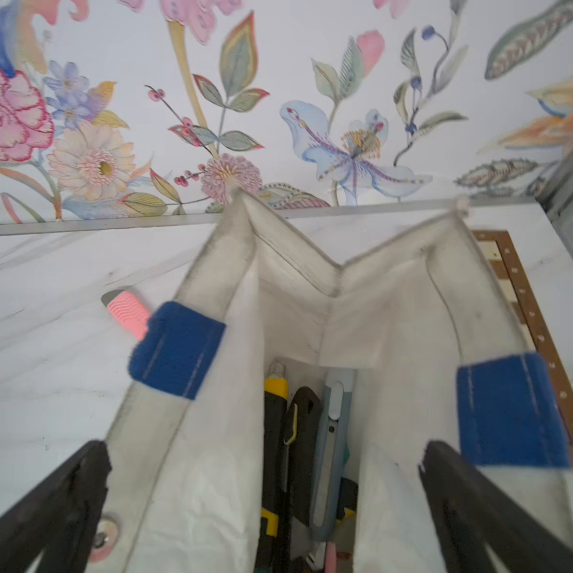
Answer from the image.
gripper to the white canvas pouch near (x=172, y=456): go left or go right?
Left

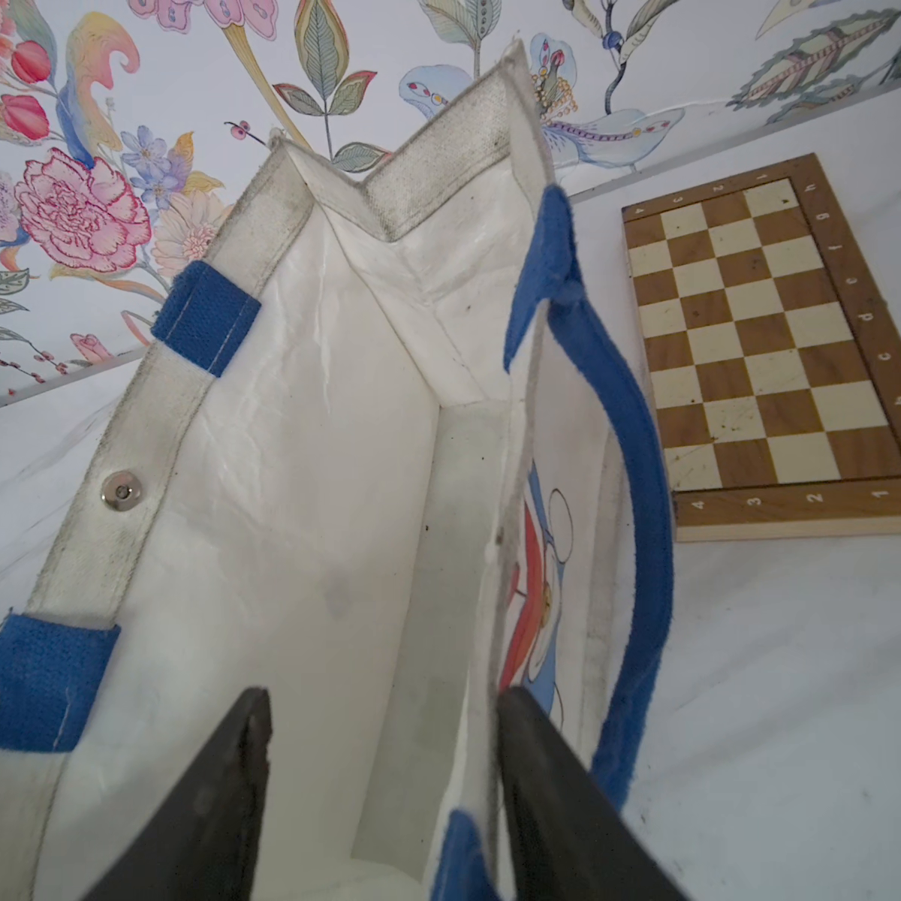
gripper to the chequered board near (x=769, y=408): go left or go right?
Right

